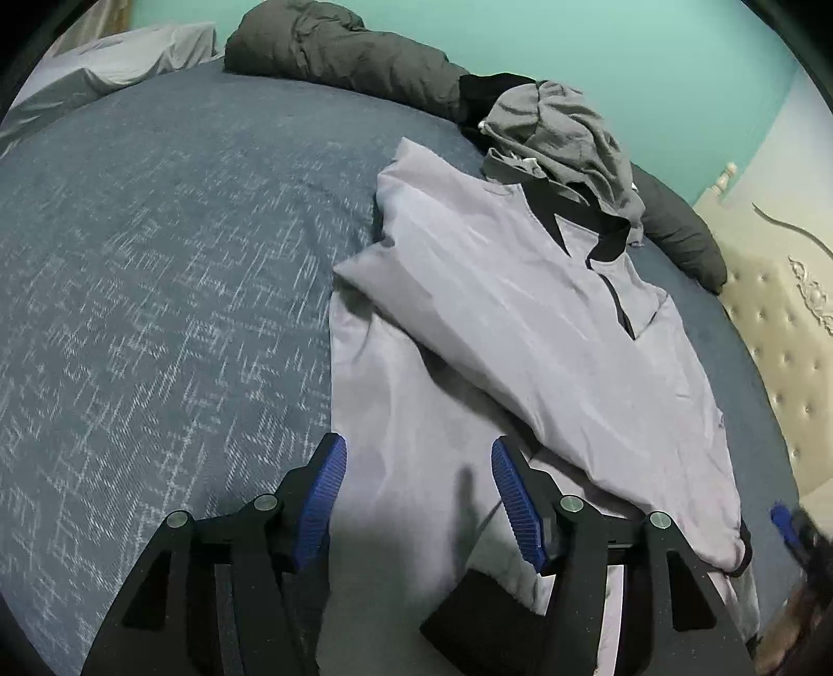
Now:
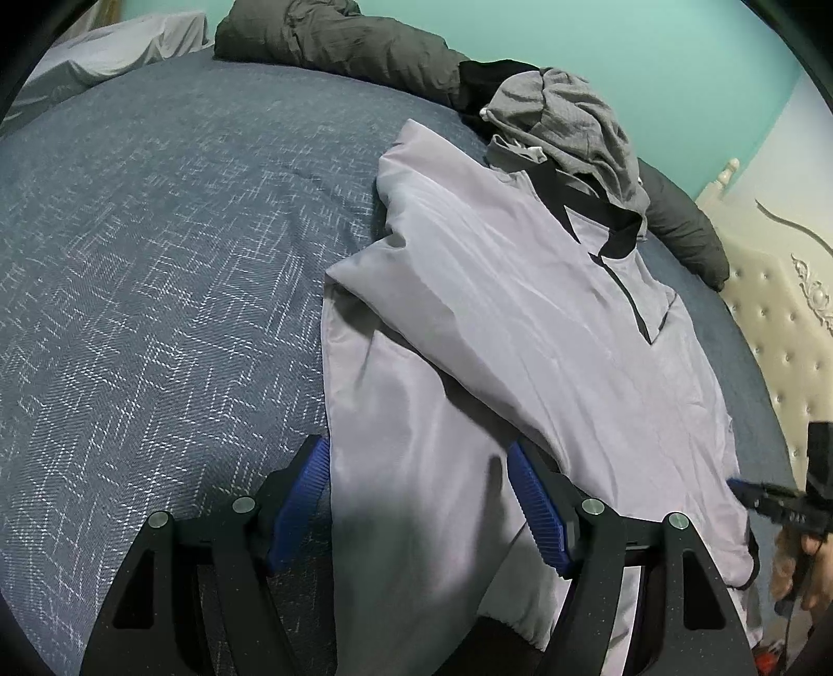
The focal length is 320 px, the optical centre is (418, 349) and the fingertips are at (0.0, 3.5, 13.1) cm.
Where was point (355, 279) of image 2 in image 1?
[355, 273]
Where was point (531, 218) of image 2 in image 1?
[515, 221]
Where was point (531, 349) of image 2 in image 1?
[508, 334]
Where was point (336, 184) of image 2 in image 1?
[344, 197]
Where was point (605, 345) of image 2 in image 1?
[583, 335]
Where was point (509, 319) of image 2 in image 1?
[490, 309]
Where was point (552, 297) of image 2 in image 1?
[529, 289]
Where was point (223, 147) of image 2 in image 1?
[243, 161]
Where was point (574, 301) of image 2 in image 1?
[554, 296]
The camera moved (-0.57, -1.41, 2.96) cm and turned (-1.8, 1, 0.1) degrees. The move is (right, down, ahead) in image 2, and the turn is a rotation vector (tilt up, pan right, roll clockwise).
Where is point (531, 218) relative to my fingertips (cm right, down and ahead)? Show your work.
Same point in image 1: (515, 221)
Lens distortion: too large to triangulate
Depth ≈ 21.3 cm
Right of the camera ≈ 8.4 cm
Down from the camera ≈ -9.8 cm
From the fingertips = (right, down, depth) − fingertips = (8.4, -9.8, 21.3) − (0.0, 3.5, 13.1) = (8.4, -13.3, 8.2) cm
Between the fingers? no
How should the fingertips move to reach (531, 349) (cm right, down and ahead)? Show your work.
Same point in image 1: (508, 334)
Lens distortion: too large to triangulate
Depth ≈ 13.7 cm
Right of the camera ≈ 5.1 cm
Down from the camera ≈ 0.0 cm
From the fingertips = (right, down, depth) − fingertips = (5.1, 0.0, 13.7) − (0.0, 3.5, 13.1) = (5.1, -3.5, 0.6) cm
Between the fingers? no
